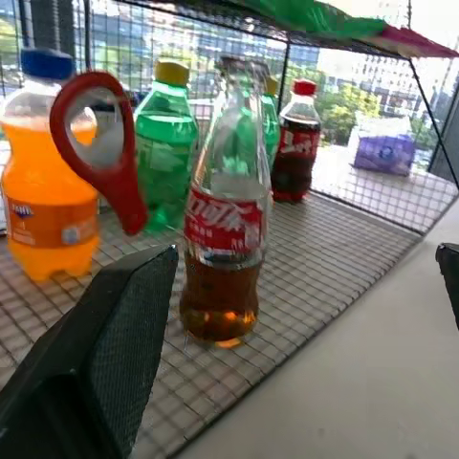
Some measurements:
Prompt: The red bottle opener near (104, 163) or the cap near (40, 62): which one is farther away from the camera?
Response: The farther one is the cap.

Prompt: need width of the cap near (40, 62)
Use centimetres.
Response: I'd estimate 1.9 cm.

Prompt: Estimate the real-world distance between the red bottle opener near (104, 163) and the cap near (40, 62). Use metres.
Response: Around 0.094 m, point to point.

